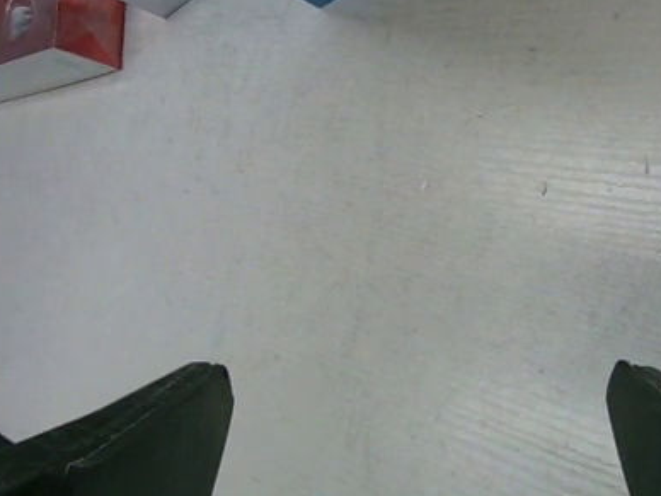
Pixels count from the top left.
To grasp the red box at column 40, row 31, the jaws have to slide left.
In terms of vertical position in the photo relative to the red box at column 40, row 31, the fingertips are further down.
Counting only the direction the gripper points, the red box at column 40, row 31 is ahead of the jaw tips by 27 cm.
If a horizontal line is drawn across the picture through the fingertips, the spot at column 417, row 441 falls below it.
